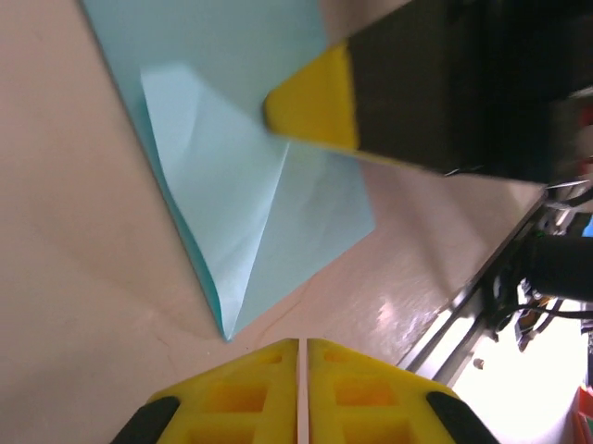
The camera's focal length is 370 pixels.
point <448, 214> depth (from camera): 25.7 cm
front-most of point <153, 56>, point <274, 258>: point <153, 56>
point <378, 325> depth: 20.7 cm
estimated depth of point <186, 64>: 12.2 cm
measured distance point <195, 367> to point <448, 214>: 20.0 cm
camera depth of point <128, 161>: 11.1 cm
